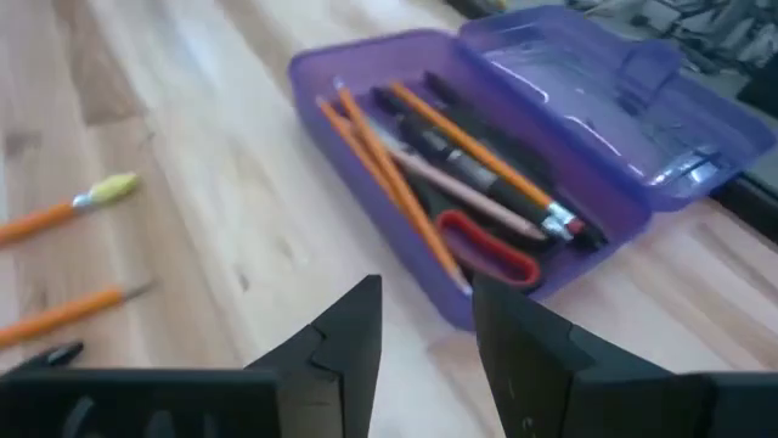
> Depth check: is the orange pencil @ x=39, y=324 closer to or farther from the camera than the purple box @ x=644, y=140 is? Answer closer or farther.
closer
> From the camera's view, does the gripper sit left or right of the purple box @ x=644, y=140?
left
> Is the long pencil @ x=379, y=151 aligned with the gripper to within 10 millimeters, going by the line the gripper points along? True or false?
false
> As the image shows it, is the orange pencil @ x=39, y=324 left or right of the long pencil @ x=379, y=151?
left
> Please state whether the long pencil @ x=379, y=151 is down or up from the orange pencil @ x=39, y=324 in the image frame.
up
> If the camera-carrying gripper advances 400 millimeters, do the fingertips stop short of the point even with the long pencil @ x=379, y=151? True or false?
false
